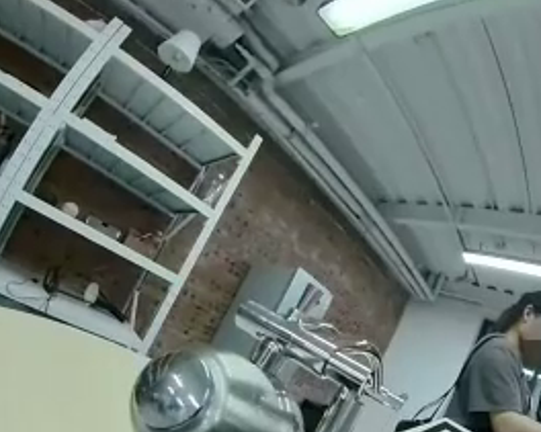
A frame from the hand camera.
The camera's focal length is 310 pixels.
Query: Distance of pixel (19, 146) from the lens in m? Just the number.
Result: 1.08
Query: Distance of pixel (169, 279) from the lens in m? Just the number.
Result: 1.52
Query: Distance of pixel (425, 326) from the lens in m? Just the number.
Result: 4.20
